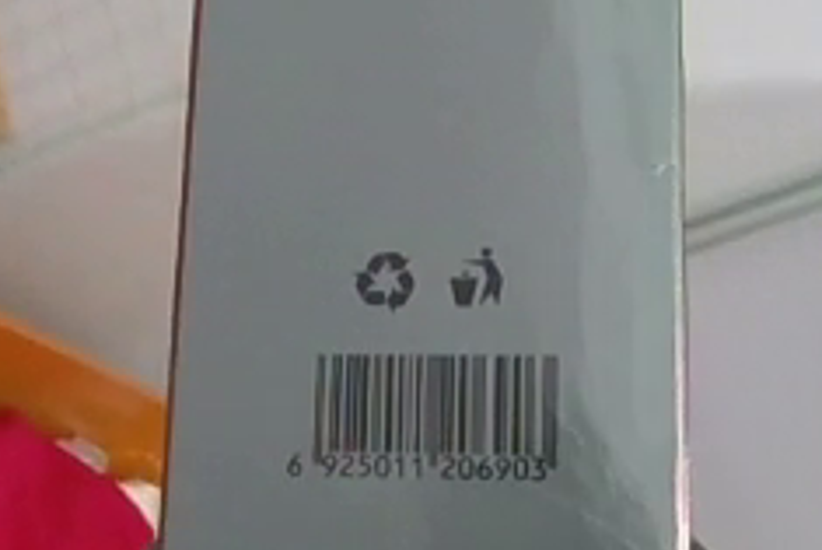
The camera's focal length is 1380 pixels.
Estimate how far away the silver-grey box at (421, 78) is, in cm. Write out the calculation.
Actual span ~ 3.7 cm
Endpoints: (197, 78), (680, 78)
Span in pixels = 680 - 197 = 483 px
Depth = focal length * actual span / span in pixels = 1380 * 3.7 / 483 = 10.6 cm
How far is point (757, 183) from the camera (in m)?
1.09
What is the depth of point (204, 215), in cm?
10.3
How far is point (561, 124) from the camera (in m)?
0.10
